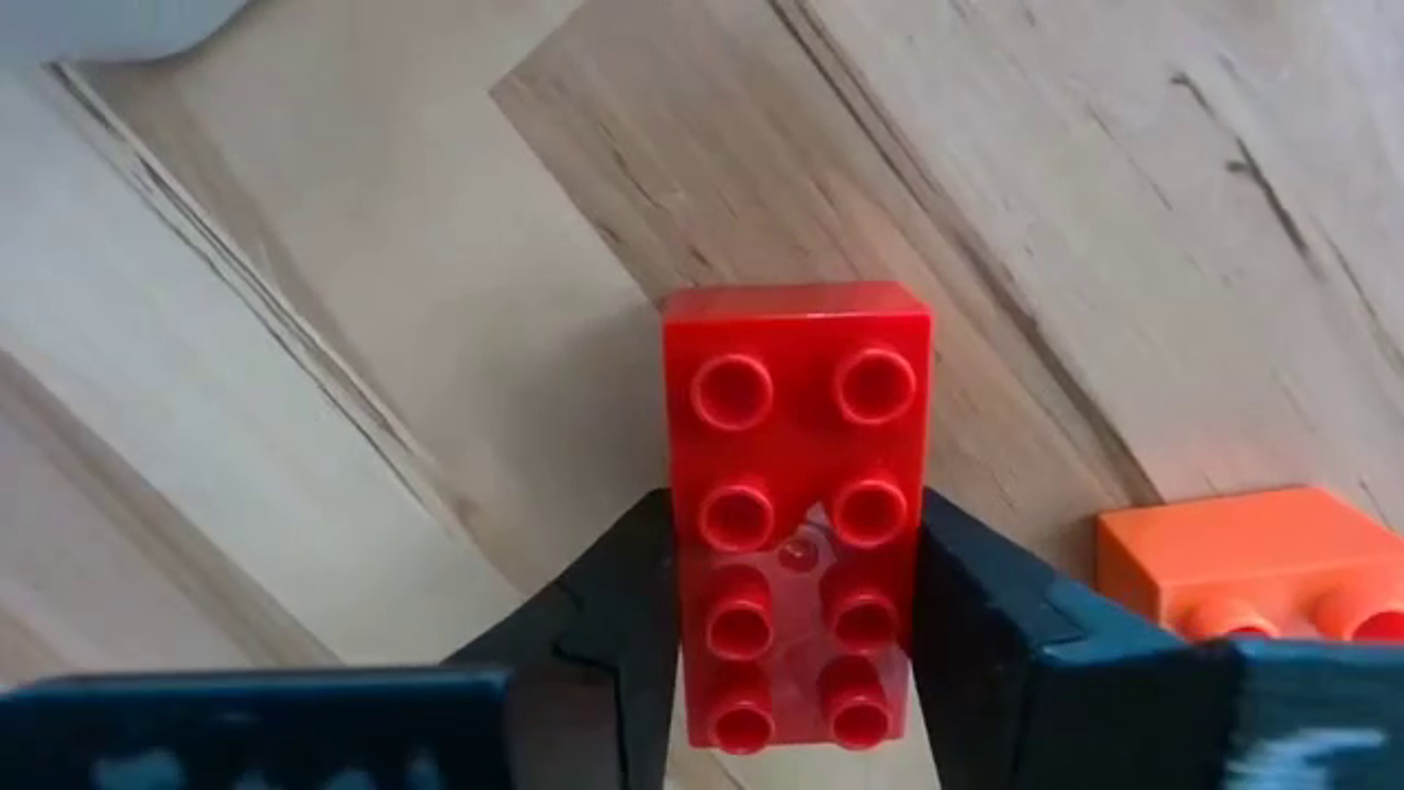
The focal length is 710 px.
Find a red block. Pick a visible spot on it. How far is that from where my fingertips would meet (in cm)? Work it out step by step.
Where the fingertips would meet: pixel (783, 519), depth ≈ 10.9 cm
Red block: pixel (797, 360), depth ≈ 8.3 cm
Ahead = object depth - fingertip depth = 8.3 - 10.9 = -2.6 cm
Right of the fingertips ≈ -0.1 cm
Down from the fingertips ≈ -2.3 cm
Distance = √(ahead² + right² + down²) = √((-2.6)² + (-0.1)² + (-2.3)²) = 3.5 cm
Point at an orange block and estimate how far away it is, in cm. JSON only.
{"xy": [1275, 562], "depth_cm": 9.1}
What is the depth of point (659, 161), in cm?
9.5
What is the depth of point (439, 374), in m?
0.11
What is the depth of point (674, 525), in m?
0.09
